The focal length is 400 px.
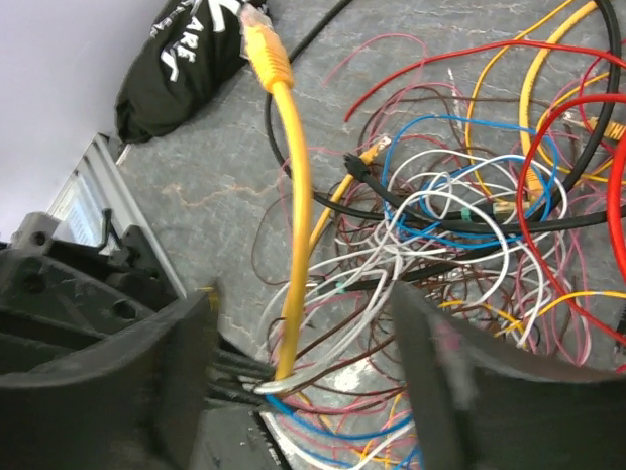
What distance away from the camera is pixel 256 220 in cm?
40.6

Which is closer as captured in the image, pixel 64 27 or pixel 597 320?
pixel 597 320

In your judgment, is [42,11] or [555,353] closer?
[555,353]

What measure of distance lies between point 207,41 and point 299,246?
0.38 m

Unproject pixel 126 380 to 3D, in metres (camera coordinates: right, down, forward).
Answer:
(-0.034, 0.026, 0.071)

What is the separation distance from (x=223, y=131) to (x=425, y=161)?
0.25 m

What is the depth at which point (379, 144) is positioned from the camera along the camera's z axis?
13.24 inches

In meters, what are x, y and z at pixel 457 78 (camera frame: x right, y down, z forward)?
(0.117, -0.126, 0.317)

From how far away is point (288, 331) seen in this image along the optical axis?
0.453 ft

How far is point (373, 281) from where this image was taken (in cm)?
31.1

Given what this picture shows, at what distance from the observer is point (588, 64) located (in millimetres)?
268

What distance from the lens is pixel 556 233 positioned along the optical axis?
0.26 meters

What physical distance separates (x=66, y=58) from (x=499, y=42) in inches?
21.28

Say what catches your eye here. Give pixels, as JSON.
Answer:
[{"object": "yellow cable", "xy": [302, 195]}]

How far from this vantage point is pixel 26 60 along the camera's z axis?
1.667 ft

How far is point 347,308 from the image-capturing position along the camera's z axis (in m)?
0.33

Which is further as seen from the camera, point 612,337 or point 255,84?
point 255,84

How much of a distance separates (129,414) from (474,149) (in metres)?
0.29
